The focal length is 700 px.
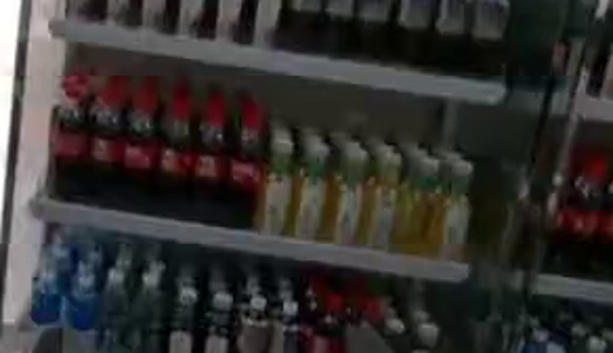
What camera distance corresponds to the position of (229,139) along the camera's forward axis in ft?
4.535

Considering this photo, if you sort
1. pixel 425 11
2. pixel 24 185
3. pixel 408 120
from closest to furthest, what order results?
pixel 24 185
pixel 425 11
pixel 408 120

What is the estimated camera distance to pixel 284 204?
1.400 m

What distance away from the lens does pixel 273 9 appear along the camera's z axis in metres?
1.348

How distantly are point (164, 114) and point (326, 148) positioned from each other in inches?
13.03

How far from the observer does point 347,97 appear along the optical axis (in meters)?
1.712

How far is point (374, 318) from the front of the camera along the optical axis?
1.463 m

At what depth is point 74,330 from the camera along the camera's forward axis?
1.358 m

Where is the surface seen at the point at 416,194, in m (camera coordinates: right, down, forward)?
(0.209, 0.035, 1.448)

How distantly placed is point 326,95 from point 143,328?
27.66 inches

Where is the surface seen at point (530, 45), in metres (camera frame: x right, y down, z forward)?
(0.404, -0.245, 1.389)

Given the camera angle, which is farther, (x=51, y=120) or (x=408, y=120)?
(x=408, y=120)

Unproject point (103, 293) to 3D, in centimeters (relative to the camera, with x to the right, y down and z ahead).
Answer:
(-41.0, 23.6, 135.7)

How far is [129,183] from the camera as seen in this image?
137.1 centimetres

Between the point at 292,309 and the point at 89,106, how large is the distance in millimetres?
582

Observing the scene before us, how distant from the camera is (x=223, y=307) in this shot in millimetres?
1411

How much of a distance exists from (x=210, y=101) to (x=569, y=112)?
26.25 inches

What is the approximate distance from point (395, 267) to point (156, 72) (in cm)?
69.2

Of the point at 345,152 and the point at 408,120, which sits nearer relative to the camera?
the point at 345,152

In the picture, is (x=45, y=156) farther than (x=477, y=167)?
No

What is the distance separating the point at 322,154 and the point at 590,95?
1.781 feet

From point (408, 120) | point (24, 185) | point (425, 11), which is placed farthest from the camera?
point (408, 120)

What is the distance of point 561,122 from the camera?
51.41 inches
